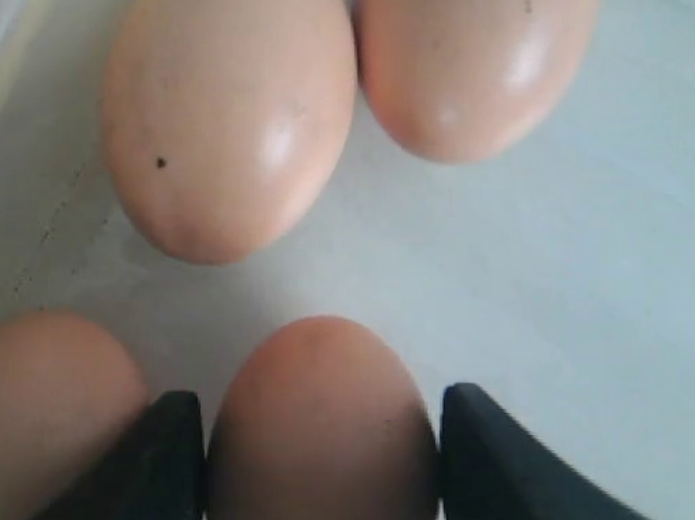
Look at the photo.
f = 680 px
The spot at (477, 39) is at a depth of 4.3 in.
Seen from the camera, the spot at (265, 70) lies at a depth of 4.0 in.
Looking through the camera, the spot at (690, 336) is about 6.4 in away.
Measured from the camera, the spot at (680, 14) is 6.2 in away.
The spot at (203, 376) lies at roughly 5.7 in from the camera.
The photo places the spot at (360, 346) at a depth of 4.5 in.
